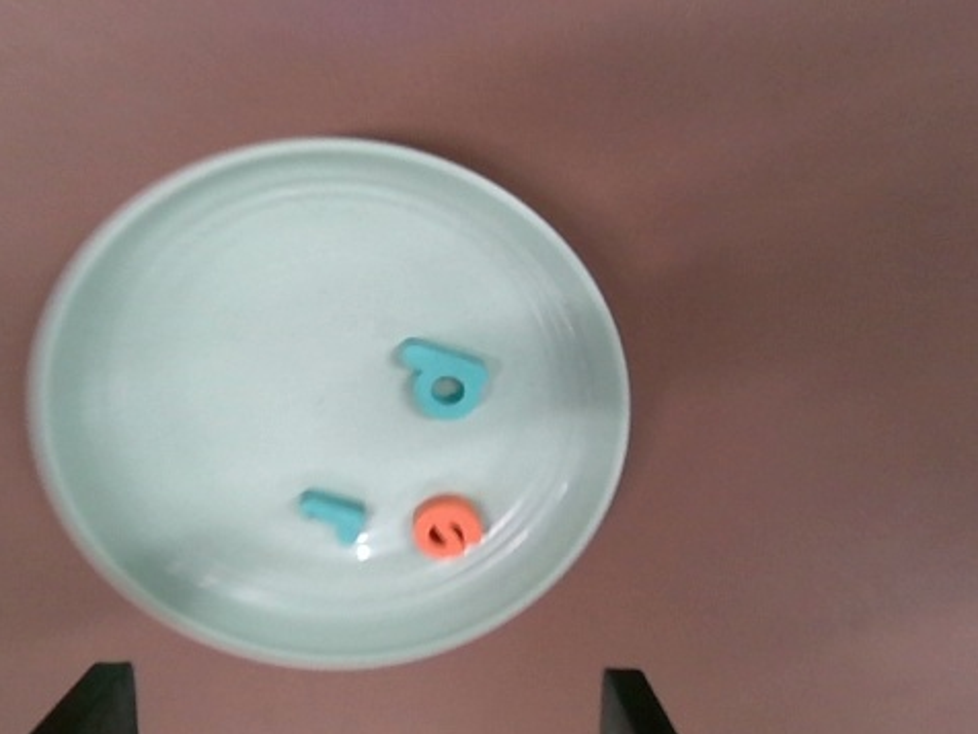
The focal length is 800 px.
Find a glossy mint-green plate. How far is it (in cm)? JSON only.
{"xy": [220, 377], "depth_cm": 28.0}
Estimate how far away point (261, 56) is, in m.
0.240
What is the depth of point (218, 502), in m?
0.301
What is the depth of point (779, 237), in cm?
27.3
